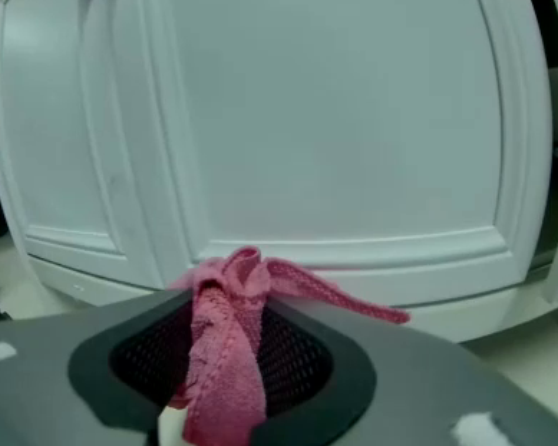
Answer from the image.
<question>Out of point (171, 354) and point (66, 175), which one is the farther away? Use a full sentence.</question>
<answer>Comparing point (171, 354) with point (66, 175), the object at greater depth is point (66, 175).</answer>
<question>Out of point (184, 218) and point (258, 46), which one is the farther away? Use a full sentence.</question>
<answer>Comparing point (184, 218) with point (258, 46), the object at greater depth is point (184, 218).</answer>
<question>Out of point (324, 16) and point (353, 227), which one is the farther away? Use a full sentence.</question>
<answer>Comparing point (324, 16) with point (353, 227), the object at greater depth is point (353, 227).</answer>
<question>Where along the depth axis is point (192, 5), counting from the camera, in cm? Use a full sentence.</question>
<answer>Relative to the camera, point (192, 5) sits at a depth of 8.0 cm.</answer>
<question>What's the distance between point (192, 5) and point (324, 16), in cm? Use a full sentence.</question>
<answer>Between point (192, 5) and point (324, 16), the distance is 7.7 cm.</answer>
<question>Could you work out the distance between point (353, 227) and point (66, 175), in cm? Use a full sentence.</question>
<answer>The distance separating point (353, 227) and point (66, 175) is roughly 24.3 cm.</answer>
